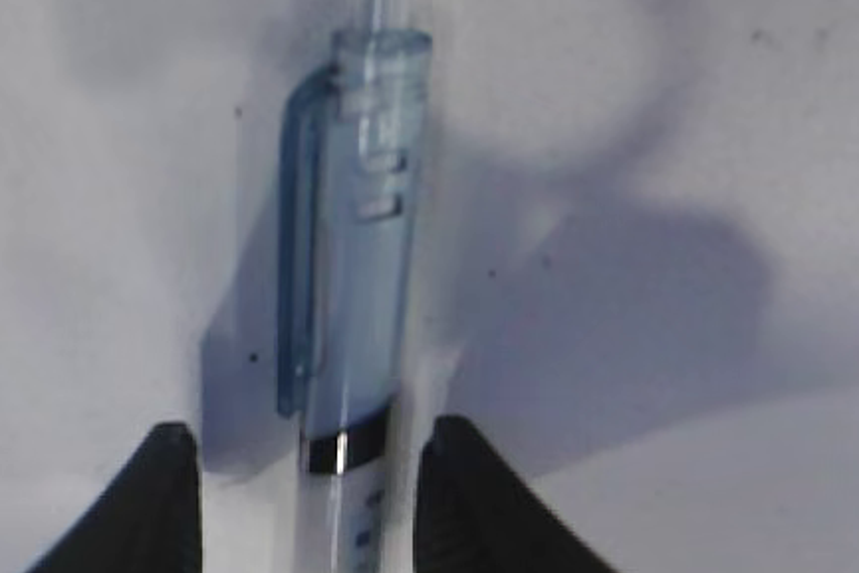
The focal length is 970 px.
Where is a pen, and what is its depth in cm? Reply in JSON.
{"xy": [356, 114], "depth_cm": 10.2}
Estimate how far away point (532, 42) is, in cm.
10.5
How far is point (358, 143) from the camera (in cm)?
10.3
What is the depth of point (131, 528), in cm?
8.9
